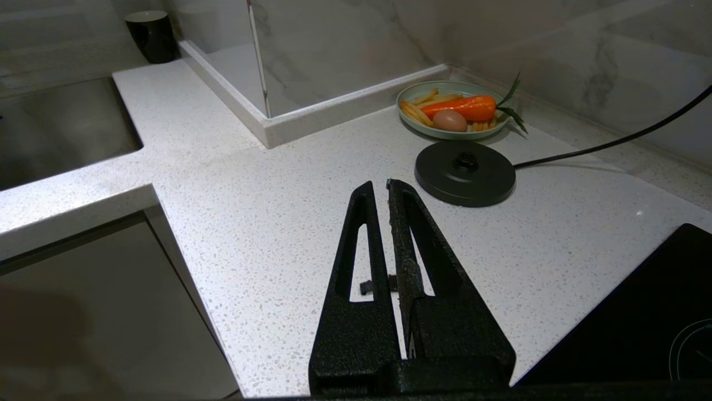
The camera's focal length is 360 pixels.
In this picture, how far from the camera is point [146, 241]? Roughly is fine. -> 0.59m
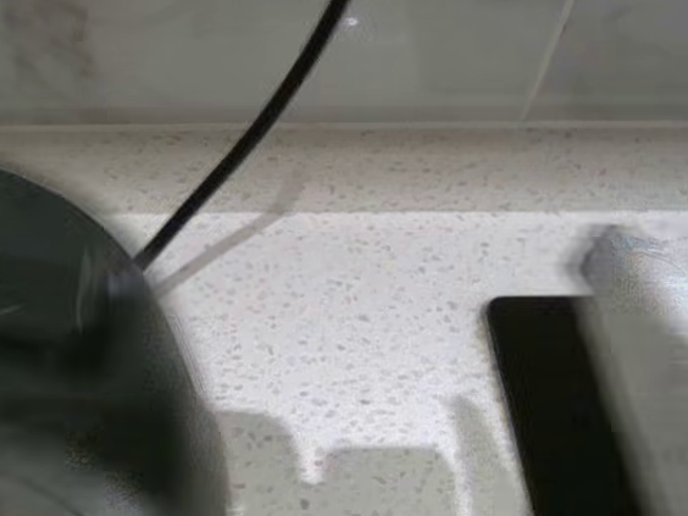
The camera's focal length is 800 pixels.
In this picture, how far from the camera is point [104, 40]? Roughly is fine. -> 0.32m
